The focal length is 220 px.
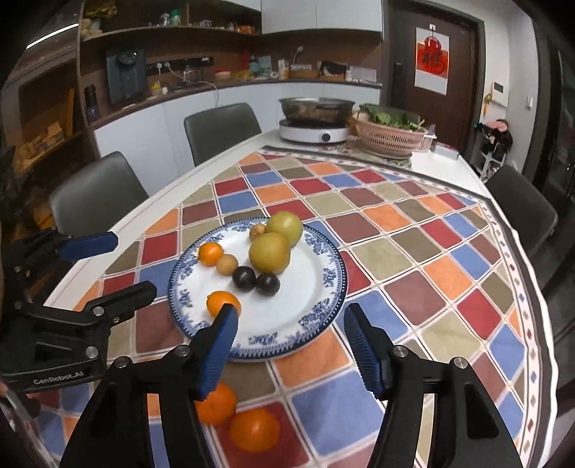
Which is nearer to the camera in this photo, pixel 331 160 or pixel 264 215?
pixel 264 215

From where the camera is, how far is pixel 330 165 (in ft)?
1.74

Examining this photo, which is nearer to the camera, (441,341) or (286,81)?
(441,341)

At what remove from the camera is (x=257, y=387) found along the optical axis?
6.75 inches

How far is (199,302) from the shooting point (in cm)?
23.4

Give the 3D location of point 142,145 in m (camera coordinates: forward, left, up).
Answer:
(0.766, 0.674, 0.468)

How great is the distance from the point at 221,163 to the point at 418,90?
204.2 centimetres

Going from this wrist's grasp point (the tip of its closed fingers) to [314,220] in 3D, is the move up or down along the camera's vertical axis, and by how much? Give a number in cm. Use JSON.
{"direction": "up", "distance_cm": 8.1}

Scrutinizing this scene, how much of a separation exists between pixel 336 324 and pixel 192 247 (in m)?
0.22

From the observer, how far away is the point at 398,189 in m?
0.43

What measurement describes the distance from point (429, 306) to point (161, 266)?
1.196 ft

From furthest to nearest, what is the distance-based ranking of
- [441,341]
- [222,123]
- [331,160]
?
[222,123] → [331,160] → [441,341]

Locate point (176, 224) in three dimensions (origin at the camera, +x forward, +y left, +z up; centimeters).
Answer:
(36.3, 20.7, 4.3)

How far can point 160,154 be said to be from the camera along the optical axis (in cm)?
87.4

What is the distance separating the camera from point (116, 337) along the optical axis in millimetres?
195

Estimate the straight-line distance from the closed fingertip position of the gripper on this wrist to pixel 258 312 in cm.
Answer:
11.1

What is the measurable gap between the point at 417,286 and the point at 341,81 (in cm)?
180.0

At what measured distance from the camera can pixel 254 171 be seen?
20.16 inches

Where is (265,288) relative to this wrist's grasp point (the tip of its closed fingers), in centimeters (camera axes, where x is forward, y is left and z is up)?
(10.4, 2.8, -0.7)

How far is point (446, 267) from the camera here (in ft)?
0.88

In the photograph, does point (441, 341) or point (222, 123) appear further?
point (222, 123)

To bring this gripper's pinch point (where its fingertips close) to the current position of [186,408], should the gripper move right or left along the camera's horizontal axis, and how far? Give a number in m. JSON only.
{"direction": "left", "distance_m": 0.033}

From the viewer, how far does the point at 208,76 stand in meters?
1.21

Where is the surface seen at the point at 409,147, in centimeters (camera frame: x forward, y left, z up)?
(52.8, -34.3, 29.2)

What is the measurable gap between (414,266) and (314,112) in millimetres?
541

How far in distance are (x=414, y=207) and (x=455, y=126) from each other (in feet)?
6.67

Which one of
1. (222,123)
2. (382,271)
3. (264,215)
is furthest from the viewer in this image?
(222,123)
